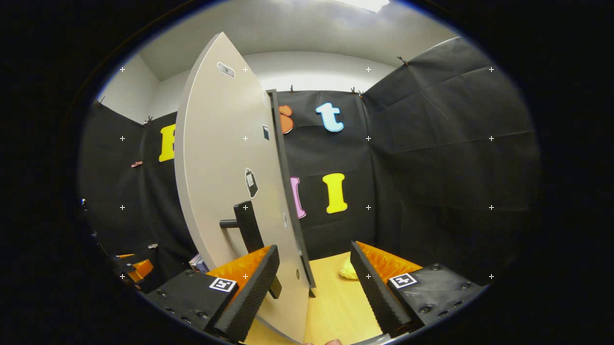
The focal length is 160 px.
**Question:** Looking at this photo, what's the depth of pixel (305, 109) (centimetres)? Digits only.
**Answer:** 92.6

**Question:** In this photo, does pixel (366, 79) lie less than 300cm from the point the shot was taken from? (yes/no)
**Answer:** Yes.

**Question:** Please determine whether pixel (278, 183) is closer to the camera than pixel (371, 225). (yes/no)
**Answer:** Yes.

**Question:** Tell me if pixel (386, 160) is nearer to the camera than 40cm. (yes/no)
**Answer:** No.

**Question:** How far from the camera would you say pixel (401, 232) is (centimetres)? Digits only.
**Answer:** 76.9

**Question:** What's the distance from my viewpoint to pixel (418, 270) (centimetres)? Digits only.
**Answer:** 6.3

